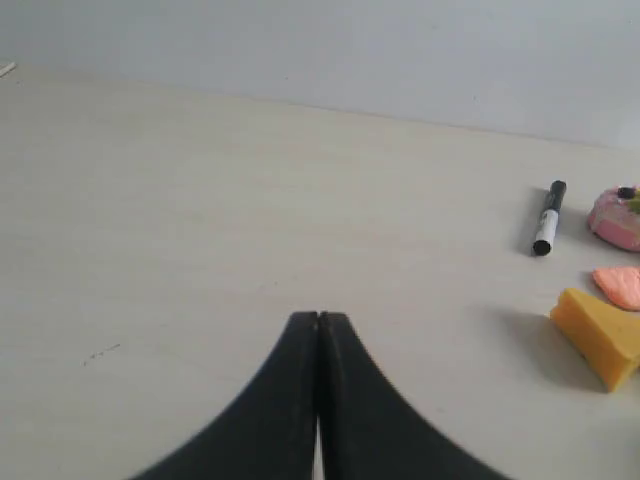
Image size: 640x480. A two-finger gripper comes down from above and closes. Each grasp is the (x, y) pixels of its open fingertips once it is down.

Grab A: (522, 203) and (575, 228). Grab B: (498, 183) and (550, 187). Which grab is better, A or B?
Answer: A

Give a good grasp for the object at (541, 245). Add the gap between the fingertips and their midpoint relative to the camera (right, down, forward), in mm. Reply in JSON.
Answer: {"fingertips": [[530, 211], [566, 224]], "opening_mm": 36, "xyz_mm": [237, 0, 511]}

